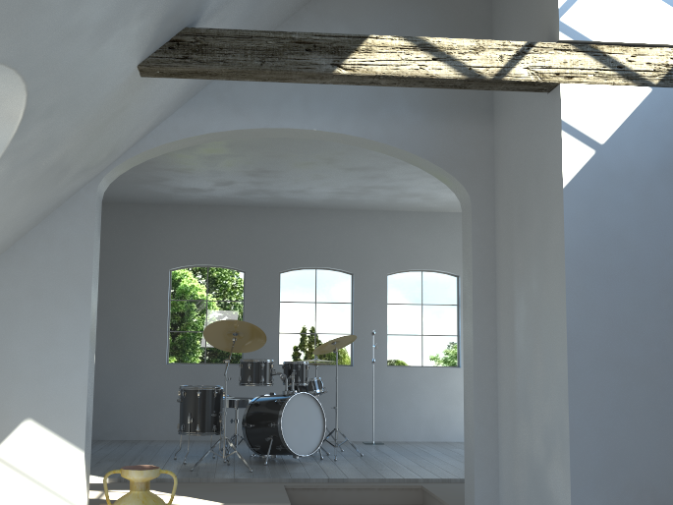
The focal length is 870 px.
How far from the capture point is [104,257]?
35.6 ft

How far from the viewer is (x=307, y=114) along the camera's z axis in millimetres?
6050

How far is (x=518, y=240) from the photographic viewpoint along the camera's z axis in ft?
18.4

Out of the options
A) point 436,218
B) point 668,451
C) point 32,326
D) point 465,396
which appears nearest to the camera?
point 668,451

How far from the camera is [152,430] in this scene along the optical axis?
10.7 meters

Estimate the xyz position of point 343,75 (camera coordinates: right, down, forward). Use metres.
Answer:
(0.04, -0.98, 4.82)

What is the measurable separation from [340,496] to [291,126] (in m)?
3.25

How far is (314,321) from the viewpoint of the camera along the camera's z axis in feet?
36.6

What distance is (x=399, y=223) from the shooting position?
37.2ft

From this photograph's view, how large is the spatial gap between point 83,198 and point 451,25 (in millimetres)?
2859

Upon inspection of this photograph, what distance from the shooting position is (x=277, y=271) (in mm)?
11074

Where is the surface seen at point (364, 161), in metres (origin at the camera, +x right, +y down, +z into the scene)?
(0.28, -0.89, 8.52)

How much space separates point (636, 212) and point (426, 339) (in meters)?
6.57

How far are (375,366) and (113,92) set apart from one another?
6.95m

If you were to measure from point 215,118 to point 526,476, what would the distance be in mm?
3094

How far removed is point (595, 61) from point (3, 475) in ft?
14.5

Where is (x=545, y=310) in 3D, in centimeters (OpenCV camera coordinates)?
(121, 34, 509)

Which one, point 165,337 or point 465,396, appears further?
point 165,337

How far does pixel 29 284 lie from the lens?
5698 millimetres

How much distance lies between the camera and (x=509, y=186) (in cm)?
581

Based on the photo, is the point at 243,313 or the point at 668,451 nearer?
the point at 668,451

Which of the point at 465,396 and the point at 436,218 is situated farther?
the point at 436,218

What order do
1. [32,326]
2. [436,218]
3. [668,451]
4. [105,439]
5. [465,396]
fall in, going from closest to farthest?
[668,451] < [32,326] < [465,396] < [105,439] < [436,218]
